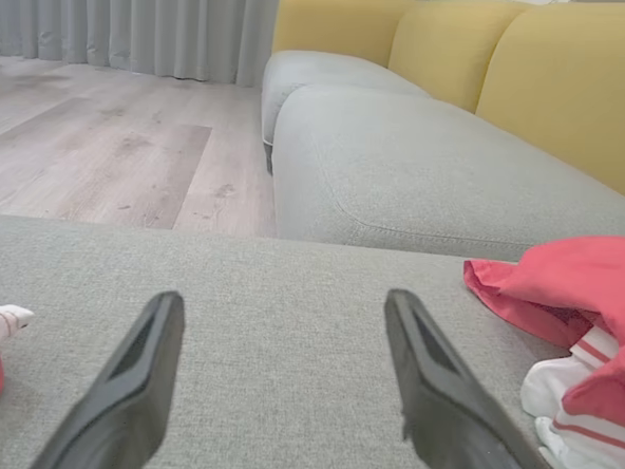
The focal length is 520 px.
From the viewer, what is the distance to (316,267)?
401 millimetres

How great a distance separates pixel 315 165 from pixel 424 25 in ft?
5.549

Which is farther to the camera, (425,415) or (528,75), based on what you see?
(528,75)

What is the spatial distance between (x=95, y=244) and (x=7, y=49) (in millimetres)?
3728

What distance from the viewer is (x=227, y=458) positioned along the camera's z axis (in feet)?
0.703

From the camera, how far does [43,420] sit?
0.710 ft

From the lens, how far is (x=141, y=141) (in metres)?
1.992

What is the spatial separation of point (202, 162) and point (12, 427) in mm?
1698

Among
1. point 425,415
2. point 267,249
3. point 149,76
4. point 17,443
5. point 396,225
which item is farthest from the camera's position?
point 149,76

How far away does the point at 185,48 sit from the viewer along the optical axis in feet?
11.440

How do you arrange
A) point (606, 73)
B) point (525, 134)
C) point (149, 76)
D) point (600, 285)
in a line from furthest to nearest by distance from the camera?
point (149, 76), point (525, 134), point (606, 73), point (600, 285)

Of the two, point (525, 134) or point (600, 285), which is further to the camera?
point (525, 134)

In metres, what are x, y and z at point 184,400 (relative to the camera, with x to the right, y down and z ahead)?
(-0.061, 0.080, 0.240)

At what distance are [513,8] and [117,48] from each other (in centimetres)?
267.4

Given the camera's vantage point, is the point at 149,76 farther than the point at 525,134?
Yes

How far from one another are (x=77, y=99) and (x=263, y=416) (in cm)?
262.3

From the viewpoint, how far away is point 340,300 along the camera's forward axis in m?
0.350

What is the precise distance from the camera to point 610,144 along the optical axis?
1038mm

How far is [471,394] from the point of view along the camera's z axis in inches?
3.08

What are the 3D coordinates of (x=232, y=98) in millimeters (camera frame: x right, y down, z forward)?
(-474, -800, 3085)

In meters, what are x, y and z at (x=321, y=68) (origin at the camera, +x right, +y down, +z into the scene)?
(0.031, -0.617, 1.966)

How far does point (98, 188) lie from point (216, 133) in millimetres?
870

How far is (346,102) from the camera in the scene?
1256 millimetres
